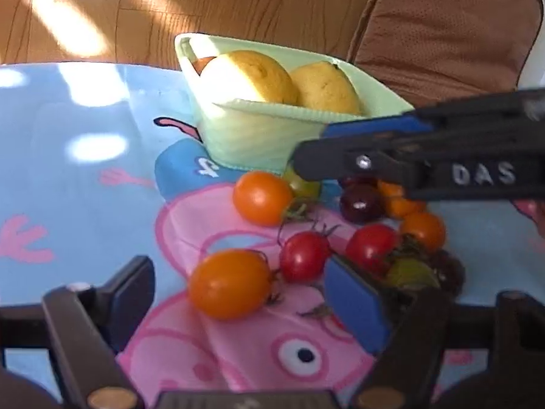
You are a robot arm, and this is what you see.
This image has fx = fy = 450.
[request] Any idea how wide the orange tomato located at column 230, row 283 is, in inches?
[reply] About 1.5 in
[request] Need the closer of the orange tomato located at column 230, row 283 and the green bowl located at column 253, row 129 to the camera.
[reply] The orange tomato
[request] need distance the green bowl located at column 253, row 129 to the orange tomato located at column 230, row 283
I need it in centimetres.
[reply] About 12.0 cm
